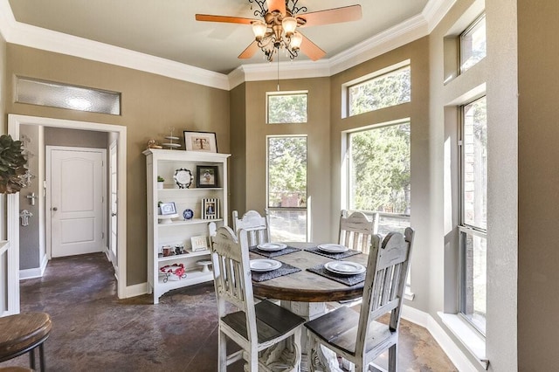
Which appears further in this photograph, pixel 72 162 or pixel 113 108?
pixel 72 162

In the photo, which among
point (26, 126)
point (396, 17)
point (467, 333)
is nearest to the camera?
point (467, 333)

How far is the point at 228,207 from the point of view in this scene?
13.5 feet

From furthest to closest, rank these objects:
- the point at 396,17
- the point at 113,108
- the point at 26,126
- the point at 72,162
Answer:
the point at 72,162, the point at 26,126, the point at 113,108, the point at 396,17

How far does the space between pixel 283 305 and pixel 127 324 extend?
178cm

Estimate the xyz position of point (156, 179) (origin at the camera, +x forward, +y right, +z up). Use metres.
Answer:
(3.28, -1.49, 0.08)

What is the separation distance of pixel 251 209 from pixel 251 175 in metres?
0.48

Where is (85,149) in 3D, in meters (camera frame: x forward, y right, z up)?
(5.32, -3.82, 0.71)

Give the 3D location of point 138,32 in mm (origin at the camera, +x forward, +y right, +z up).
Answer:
(2906, -1515, 1646)

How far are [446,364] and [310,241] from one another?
1883 mm

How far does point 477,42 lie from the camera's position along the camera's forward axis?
7.11 feet

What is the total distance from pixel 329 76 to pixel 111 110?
281cm

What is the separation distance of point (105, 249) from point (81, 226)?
0.63 metres

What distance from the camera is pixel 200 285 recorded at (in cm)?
374

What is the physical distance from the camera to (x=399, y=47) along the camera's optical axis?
291 cm

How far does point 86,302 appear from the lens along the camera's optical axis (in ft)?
10.5

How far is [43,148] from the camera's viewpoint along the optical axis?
4758mm

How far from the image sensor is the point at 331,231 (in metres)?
3.63

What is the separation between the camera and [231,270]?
5.41 ft

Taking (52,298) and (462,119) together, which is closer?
(462,119)

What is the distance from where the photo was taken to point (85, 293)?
136 inches

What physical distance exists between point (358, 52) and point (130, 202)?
336 cm
